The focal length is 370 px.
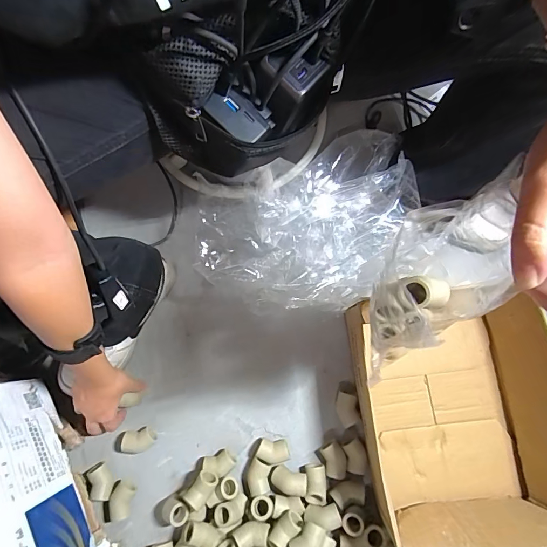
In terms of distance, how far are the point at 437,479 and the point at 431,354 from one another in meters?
0.17

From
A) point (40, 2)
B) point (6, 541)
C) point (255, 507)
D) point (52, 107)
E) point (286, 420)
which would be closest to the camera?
point (40, 2)

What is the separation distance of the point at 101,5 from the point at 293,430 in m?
0.53

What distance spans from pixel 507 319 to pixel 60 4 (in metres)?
0.57

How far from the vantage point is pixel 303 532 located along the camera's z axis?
46.3cm

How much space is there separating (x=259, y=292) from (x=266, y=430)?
0.22m

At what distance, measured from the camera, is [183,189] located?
0.61 metres

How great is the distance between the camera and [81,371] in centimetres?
43.9

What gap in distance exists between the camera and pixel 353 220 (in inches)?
20.19

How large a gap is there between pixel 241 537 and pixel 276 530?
0.05 metres

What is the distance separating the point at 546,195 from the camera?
15.8 centimetres

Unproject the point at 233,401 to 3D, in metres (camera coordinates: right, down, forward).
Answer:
(-0.061, 0.196, 0.564)

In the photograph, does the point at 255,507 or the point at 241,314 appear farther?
the point at 241,314

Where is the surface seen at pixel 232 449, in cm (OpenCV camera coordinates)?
(-6.1, 26.0, 54.5)

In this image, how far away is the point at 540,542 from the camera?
15.80 inches

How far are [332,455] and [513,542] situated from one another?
0.22 m

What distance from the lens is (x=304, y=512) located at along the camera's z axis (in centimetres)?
49.7

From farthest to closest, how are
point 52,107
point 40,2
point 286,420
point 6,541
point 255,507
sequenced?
point 286,420
point 255,507
point 6,541
point 52,107
point 40,2

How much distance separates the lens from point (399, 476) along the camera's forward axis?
525mm

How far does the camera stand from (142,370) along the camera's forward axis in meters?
0.57

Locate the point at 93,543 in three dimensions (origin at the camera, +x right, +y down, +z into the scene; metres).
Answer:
(-0.234, 0.350, 0.476)

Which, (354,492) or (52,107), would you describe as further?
(354,492)
